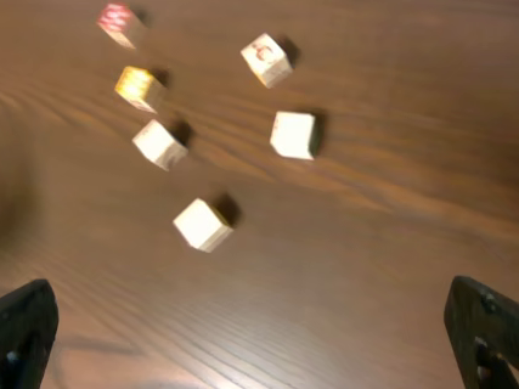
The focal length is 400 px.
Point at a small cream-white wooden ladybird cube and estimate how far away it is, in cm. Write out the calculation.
Pixel: (202, 225)
Opposite edges: (187, 241), (217, 211)
Span in pixels = √((217 − 187)² + (241 − 211)²) = 42 px
Physical span ≈ 3.6 cm
Distance = focal length × physical span / span in pixels = 400 × 3.6 / 42 = 34.3 cm
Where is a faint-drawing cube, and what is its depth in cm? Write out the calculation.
Pixel: (164, 151)
Opposite edges: (147, 158), (170, 135)
Span in pixels = √((170 − 147)² + (158 − 135)²) = 33 px
Physical span ≈ 3.1 cm
Distance = focal length × physical span / span in pixels = 400 × 3.1 / 33 = 37.6 cm
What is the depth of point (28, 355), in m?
0.085
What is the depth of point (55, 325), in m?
0.097
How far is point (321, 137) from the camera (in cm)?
35.4
